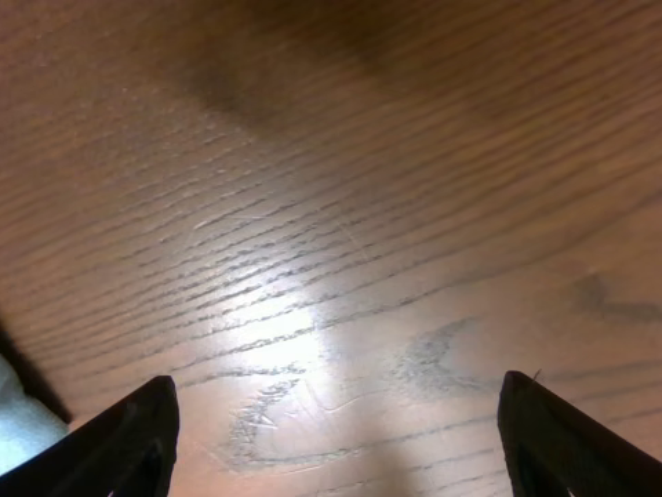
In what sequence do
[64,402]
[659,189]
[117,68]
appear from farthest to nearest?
[64,402]
[659,189]
[117,68]

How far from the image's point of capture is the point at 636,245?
0.178 metres

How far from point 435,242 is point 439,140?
0.039m

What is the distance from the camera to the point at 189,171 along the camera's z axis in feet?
0.530

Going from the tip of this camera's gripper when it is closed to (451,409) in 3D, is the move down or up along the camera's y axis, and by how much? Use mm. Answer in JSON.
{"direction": "down", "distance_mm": 39}

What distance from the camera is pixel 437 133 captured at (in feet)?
0.525

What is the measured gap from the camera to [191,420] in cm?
20.0

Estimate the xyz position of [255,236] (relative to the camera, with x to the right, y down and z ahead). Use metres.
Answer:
(-0.029, -0.004, 0.171)

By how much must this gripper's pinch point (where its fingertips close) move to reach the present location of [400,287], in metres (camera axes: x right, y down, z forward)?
(0.027, -0.019, 0.086)

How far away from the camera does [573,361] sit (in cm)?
19.7

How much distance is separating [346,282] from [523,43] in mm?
106

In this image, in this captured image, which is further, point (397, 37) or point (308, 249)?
point (308, 249)

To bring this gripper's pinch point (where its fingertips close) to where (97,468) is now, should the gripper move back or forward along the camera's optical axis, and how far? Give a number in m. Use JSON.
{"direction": "back", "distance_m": 0.031}

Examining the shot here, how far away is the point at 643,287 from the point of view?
0.185m

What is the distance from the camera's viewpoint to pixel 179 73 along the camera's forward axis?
0.491 ft

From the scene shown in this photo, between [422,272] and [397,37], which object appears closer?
[397,37]

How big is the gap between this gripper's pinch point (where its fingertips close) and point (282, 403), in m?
0.112

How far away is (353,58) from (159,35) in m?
0.064

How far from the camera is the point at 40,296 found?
6.95 inches

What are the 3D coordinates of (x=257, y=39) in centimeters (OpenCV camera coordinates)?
(-2.4, -6.9, 14.7)

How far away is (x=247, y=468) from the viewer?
0.212 m

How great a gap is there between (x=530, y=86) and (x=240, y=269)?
0.126 meters

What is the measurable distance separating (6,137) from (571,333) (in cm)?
23.3

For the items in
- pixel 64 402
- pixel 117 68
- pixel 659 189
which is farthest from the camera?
pixel 64 402

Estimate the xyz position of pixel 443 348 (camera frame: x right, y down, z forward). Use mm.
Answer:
(48, 43, 192)

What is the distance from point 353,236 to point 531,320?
3.38 inches
